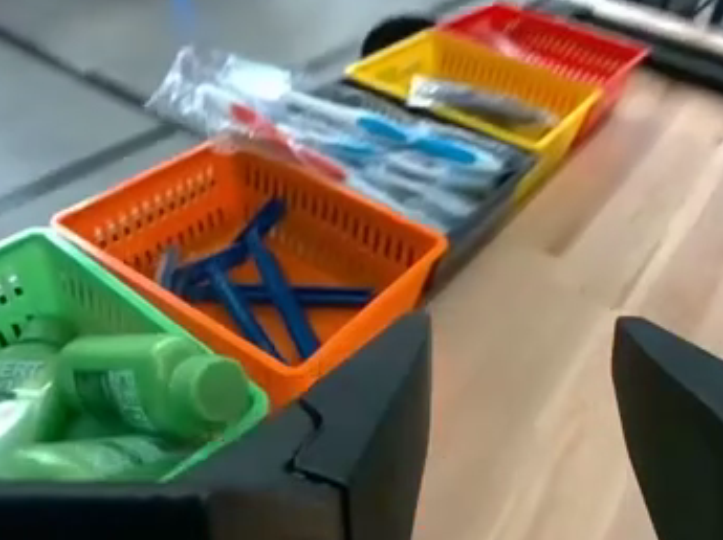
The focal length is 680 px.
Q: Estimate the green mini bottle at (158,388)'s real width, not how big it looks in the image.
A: Approximately 3.6 cm.
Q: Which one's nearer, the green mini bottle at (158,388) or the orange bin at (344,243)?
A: The green mini bottle.
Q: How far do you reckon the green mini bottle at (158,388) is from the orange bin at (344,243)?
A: Approximately 15.0 cm.
